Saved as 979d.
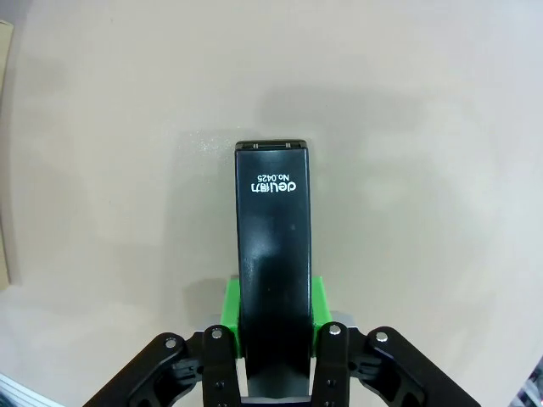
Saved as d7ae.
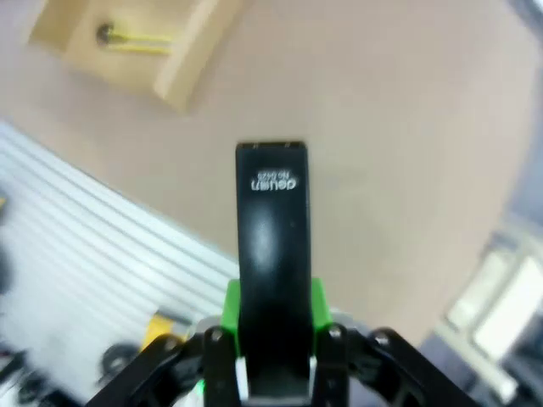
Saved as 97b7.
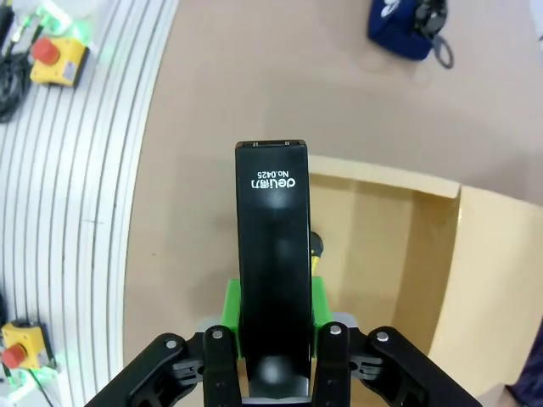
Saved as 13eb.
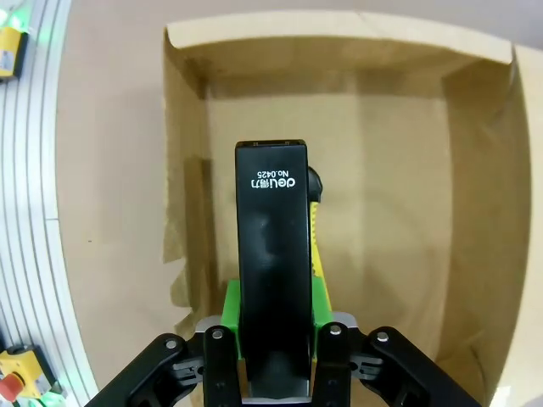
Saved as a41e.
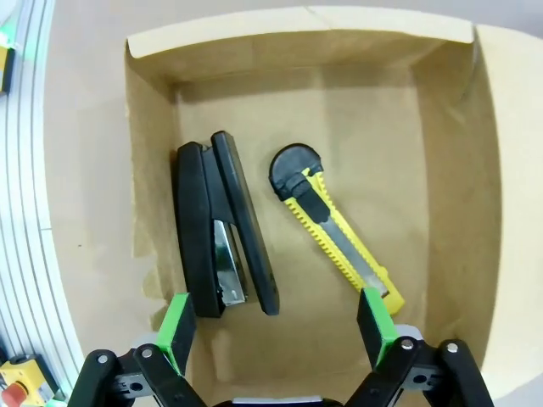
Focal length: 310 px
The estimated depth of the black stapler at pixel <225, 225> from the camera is 0.190 m.
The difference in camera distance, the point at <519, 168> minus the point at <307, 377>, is -0.098 m.
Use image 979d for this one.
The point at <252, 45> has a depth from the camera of 0.129 m.
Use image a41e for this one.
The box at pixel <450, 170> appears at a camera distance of 0.179 m.
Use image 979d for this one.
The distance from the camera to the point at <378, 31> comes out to 0.127 m.
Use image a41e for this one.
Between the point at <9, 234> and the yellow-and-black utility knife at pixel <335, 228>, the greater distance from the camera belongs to the point at <9, 234>.
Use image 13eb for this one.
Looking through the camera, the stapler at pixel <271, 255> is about 0.111 m away.
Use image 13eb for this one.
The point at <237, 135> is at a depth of 0.201 m.
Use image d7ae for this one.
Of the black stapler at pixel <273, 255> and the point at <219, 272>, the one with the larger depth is the point at <219, 272>.
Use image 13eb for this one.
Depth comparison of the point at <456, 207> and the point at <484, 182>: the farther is the point at <456, 207>.
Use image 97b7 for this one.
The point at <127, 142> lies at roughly 0.427 m from the camera.
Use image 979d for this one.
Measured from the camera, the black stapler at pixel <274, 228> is 0.109 m away.
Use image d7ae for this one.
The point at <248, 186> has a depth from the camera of 0.109 m.
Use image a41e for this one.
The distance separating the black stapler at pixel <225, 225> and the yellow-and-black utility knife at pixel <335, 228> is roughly 0.074 m.
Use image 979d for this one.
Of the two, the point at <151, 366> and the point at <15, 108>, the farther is the point at <15, 108>.
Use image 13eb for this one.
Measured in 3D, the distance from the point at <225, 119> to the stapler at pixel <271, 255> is 0.122 m.
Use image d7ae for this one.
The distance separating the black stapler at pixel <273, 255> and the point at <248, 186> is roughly 0.026 m.
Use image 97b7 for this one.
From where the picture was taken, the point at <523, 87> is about 0.344 m away.
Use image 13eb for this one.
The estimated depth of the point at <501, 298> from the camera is 0.147 m.
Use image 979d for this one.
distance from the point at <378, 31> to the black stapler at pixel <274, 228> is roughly 0.109 m
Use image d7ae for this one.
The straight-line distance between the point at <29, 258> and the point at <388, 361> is 0.709 m.
